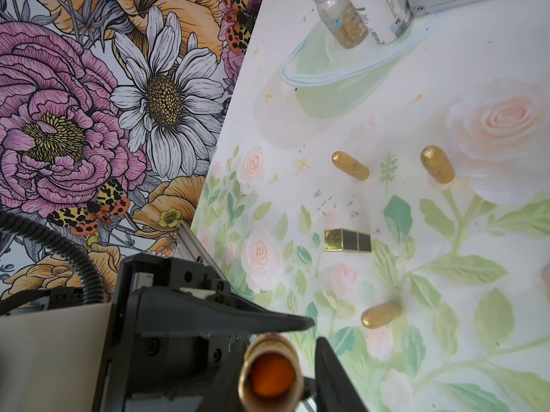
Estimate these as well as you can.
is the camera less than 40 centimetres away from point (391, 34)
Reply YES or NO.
YES
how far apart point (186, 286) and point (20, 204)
Straight line: 56.7 centimetres.
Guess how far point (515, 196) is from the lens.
The depth is 20.8 centimetres.
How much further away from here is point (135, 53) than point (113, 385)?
About 40.0 centimetres.
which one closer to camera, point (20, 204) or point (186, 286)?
Point (186, 286) is nearer the lens.
